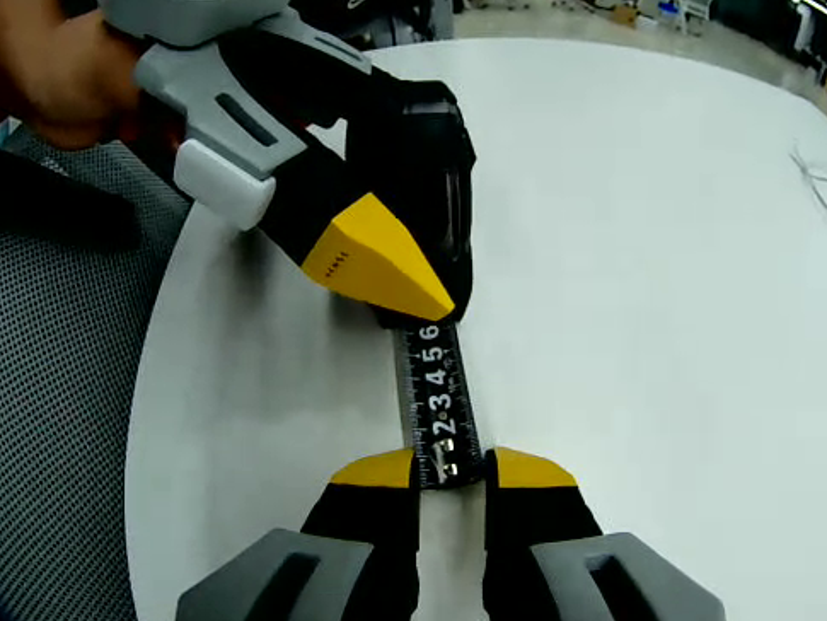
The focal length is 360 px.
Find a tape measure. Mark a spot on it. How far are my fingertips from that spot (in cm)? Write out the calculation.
Where the fingertips would meet: at (463, 437), depth ≈ 12.5 cm
Tape measure: at (437, 406), depth ≈ 12.5 cm
Forward = object depth - fingertip depth = 12.5 - 12.5 = 0.0 cm
Right of the fingertips ≈ -1.0 cm
Down from the fingertips ≈ -1.3 cm
Distance = sqrt(forward^2 + right^2 + down^2) = sqrt(0.0^2 + (-1.0)^2 + (-1.3)^2) = 1.6 cm
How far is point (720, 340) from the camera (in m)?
0.148
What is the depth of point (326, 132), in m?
0.275
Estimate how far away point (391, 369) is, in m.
0.149
